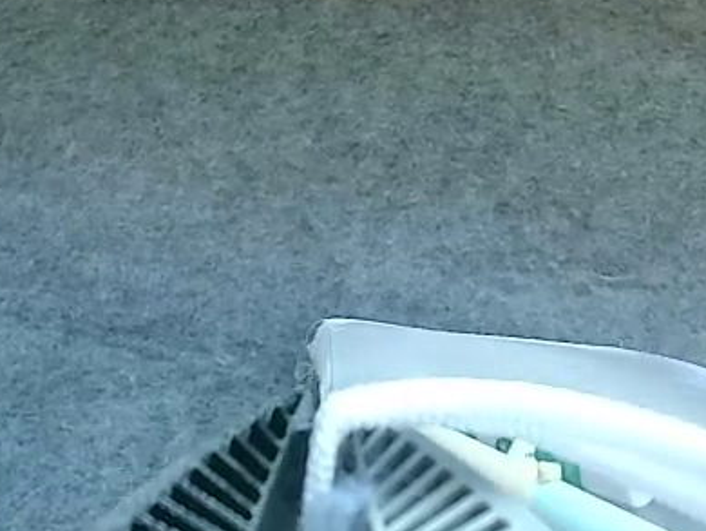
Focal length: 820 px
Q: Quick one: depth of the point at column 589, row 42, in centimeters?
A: 36.4 centimeters, roughly.
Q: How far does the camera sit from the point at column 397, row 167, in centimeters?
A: Approximately 33.2 centimeters.
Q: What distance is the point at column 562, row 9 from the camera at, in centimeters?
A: The point at column 562, row 9 sits about 37.5 centimeters away.
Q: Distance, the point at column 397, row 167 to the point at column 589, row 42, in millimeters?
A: Approximately 109 millimeters.
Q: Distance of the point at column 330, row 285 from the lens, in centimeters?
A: Around 30.6 centimeters.
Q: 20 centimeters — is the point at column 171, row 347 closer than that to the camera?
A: Nope
